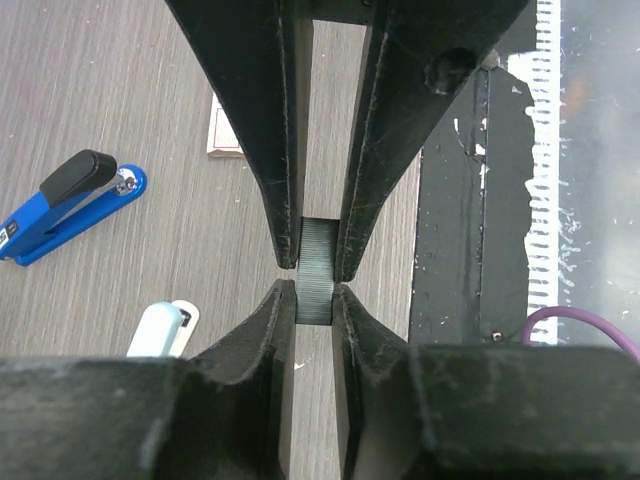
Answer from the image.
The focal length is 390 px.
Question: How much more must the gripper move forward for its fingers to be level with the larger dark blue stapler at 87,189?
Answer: 7.0 inches.

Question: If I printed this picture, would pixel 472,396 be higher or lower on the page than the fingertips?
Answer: Lower.

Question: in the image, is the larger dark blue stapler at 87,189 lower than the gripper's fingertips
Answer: No.

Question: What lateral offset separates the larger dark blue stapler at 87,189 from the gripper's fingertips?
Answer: 8.0 inches to the left.

